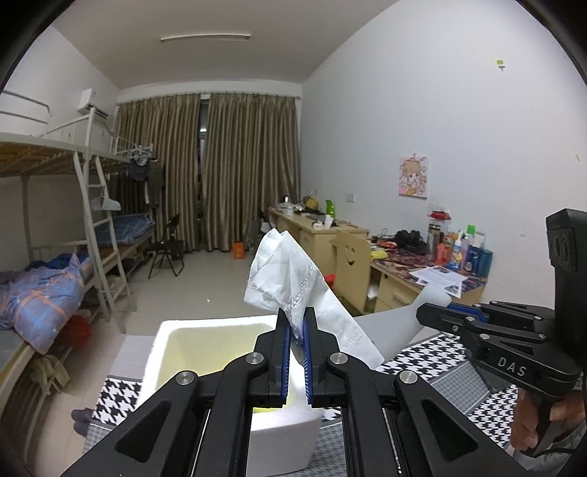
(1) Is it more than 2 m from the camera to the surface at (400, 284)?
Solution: No
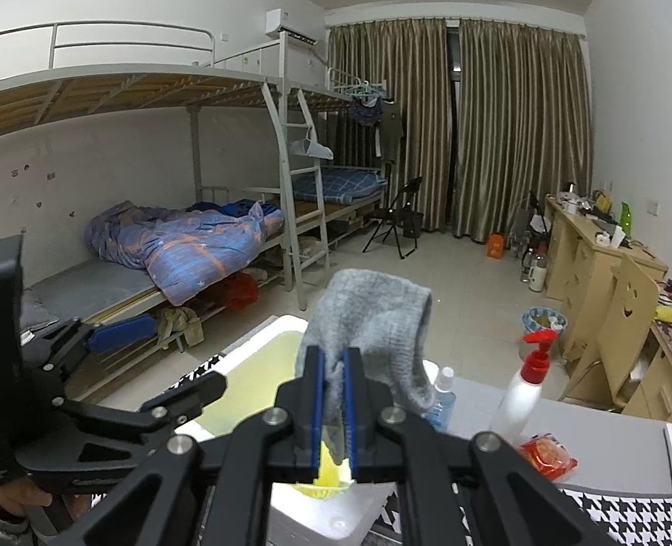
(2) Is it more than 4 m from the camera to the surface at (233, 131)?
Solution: No
